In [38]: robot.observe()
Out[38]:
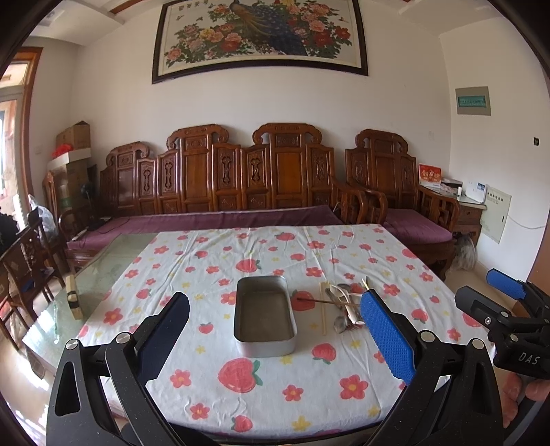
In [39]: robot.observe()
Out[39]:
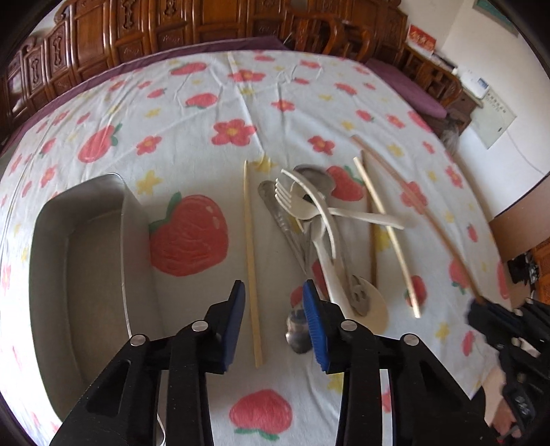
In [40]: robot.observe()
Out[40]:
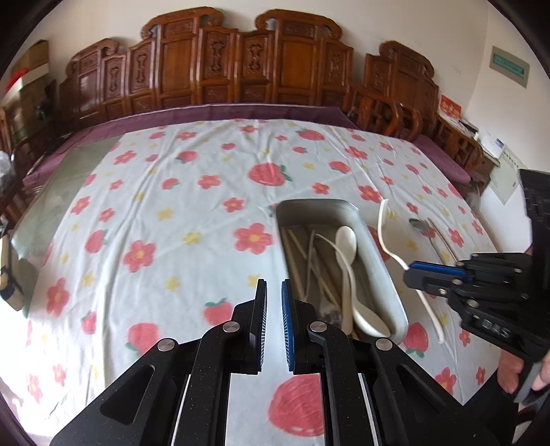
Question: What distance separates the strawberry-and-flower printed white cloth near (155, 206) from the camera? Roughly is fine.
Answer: 0.32 m

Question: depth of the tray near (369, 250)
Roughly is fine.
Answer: 0.26 m

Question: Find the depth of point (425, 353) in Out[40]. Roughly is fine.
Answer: 0.20 m

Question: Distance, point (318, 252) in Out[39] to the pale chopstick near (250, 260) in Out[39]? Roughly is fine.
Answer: 0.06 m

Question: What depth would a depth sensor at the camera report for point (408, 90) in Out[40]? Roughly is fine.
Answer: 1.02 m

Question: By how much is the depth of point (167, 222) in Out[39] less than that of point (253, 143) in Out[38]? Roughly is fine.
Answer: 1.33 m

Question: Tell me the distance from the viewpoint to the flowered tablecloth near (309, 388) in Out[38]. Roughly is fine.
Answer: 0.30 m

